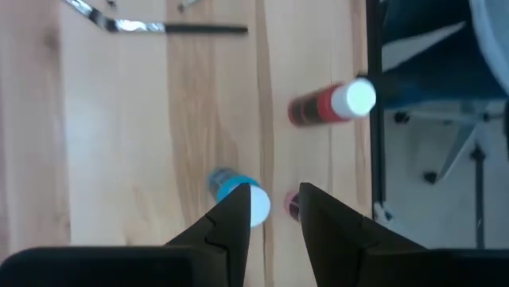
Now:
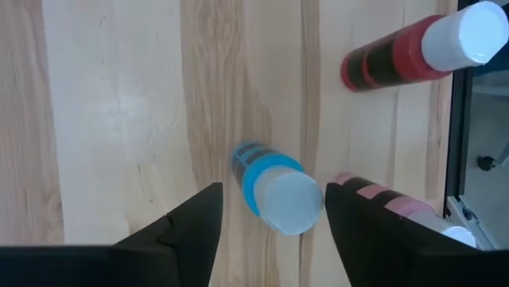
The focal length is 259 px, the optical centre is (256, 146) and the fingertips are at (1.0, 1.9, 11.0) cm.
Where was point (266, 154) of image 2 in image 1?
[234, 176]
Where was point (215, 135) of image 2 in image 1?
[195, 164]
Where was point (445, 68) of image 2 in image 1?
[346, 117]
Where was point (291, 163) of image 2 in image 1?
[254, 182]
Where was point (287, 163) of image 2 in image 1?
[251, 182]
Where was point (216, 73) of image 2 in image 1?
[195, 117]
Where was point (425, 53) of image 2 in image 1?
[333, 107]
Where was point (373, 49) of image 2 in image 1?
[306, 100]
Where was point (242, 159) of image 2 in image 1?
[217, 180]
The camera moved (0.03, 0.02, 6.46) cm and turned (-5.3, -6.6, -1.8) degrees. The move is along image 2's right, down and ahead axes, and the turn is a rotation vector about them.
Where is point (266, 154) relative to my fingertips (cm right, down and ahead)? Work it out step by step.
Same point in image 1: (234, 176)
Lens distortion: small
With the camera's turn undone = (234, 176) rotated by (5.3, 6.6, 1.8) degrees = (263, 152)
Shift in x = 263 - 266 = -3 px, too small to triangulate
Estimated depth: about 14.3 cm
Right of the camera = (x - centre x) * depth / focal length = (266 - 256) * 14.3 / 259 = 0.6 cm
Down from the camera = (y - centre y) * depth / focal length = (154 - 146) * 14.3 / 259 = 0.4 cm
From the fingertips = (right, down, depth) - fingertips = (0.6, 0.4, 14.3) - (1.0, 1.9, 11.0) = (-0.4, -1.5, 3.3) cm
Would closing now pinch that exact spot? no
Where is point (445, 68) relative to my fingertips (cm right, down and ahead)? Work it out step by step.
Same point in image 1: (346, 117)
Lens distortion: small
With the camera's turn undone = (346, 117) rotated by (5.3, 6.6, 1.8) degrees = (384, 94)
Shift in x = 384 - 445 = -61 px
Pixels from centre = 384 - 256 = 128 px
Depth = (focal length * move right - pixels from centre * move ahead) / shift = (259 * 0.03 - 128 * 6.46) / (-61) = (7.77 - 826.88) / (-61) = -819.11 / (-61) = 13.4 cm
Right of the camera: about 10.0 cm
Down from the camera: about -4.1 cm
From the fingertips = (right, down, depth) - fingertips = (10.0, -4.1, 13.4) - (1.0, 1.9, 11.0) = (9.0, -6.0, 2.4) cm
Would closing now pinch that exact spot? no
